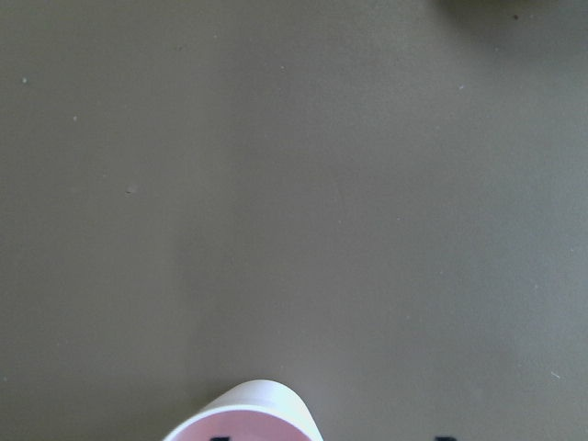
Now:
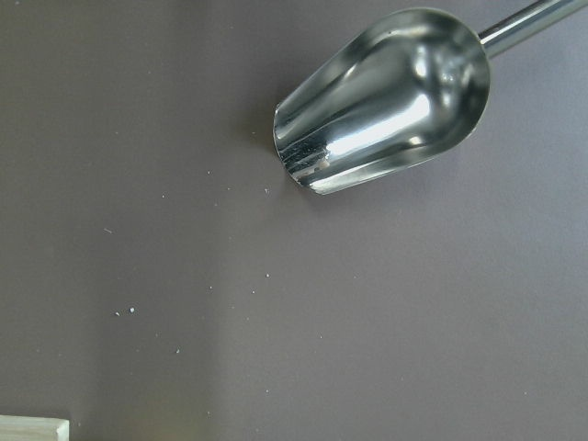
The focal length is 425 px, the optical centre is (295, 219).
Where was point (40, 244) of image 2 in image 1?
[467, 385]
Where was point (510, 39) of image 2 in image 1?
out of view
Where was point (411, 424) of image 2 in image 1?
out of view
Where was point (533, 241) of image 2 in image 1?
out of view
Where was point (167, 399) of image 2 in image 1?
out of view
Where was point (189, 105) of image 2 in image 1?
out of view
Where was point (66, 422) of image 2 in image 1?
out of view
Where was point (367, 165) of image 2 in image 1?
out of view
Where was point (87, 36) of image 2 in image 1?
[542, 133]
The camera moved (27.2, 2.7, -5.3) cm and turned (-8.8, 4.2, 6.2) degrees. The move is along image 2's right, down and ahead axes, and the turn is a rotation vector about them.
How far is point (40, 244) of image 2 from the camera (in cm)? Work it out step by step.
Same point in image 1: (467, 385)
Lens distortion: small
With the camera's turn undone = (467, 385) rotated by (8.8, -4.2, -6.2) degrees = (438, 294)
Parallax in x = 438 − 40 = 398 px
Pixels from centre = 438 − 295 = 143 px
Depth = (focal length × move right − pixels from centre × move ahead) ÷ parallax = (425 × 27.2 − 143 × (-5.3)) ÷ 398 = (11560 − (-757.9)) ÷ 398 = 12317.9 ÷ 398 = 30.9 cm
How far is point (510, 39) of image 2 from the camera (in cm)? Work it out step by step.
Same point in image 1: out of view, so can't triangulate
Depth by eye ≈ 27.5 cm
